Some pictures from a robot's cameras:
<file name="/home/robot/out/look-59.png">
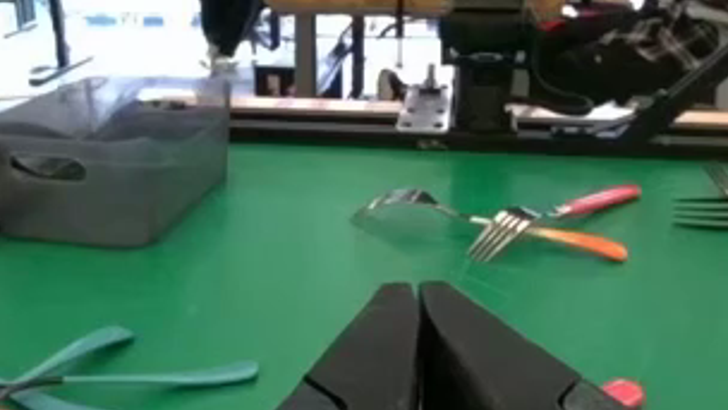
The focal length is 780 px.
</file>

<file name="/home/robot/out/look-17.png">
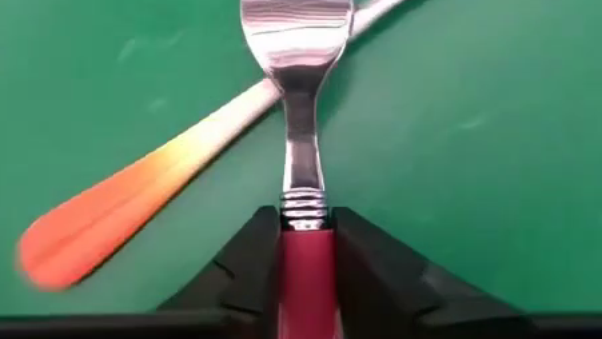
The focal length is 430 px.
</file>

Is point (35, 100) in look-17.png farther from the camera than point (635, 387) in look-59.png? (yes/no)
no

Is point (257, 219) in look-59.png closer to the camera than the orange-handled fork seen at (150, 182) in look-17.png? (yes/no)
no

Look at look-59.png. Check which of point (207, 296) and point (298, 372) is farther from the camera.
point (207, 296)

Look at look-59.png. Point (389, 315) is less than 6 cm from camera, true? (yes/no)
no

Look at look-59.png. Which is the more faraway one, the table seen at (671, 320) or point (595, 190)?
point (595, 190)

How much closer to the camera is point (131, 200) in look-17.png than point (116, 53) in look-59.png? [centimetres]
422.4 cm

